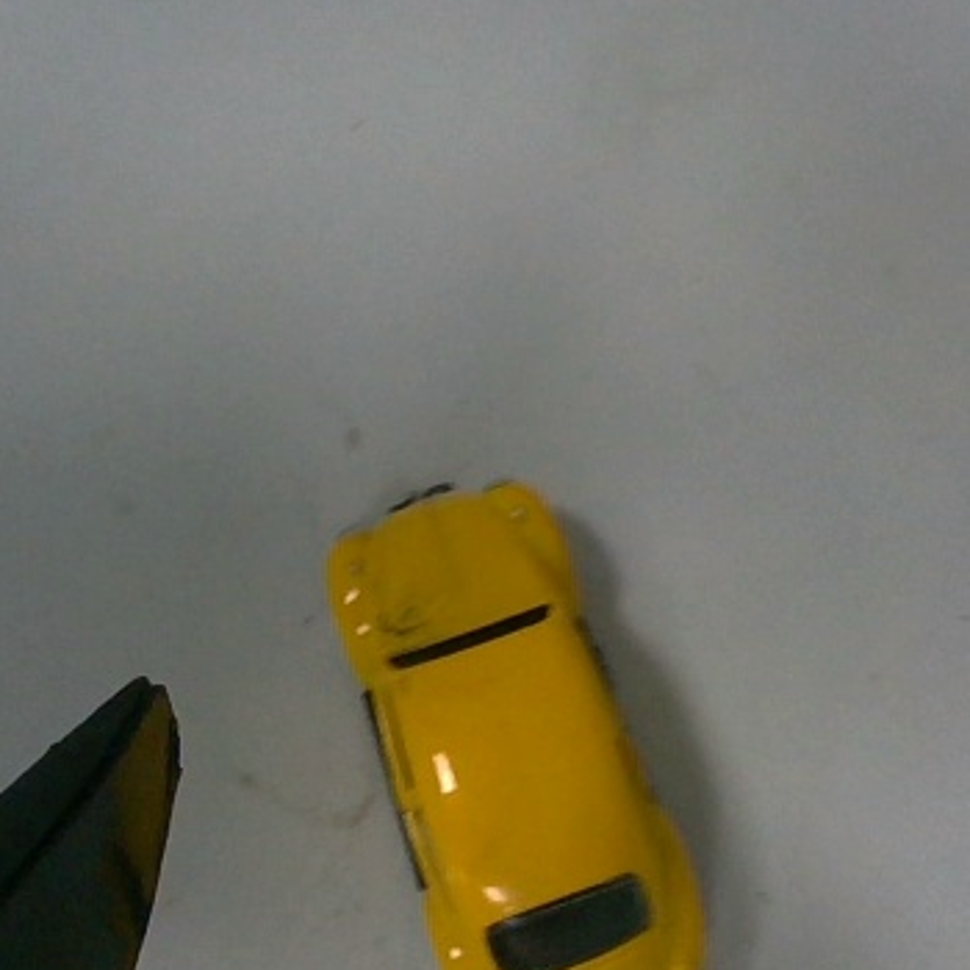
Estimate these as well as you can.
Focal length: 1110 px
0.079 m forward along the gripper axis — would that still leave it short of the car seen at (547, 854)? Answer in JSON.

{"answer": false}

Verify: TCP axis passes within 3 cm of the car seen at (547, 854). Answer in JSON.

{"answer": false}

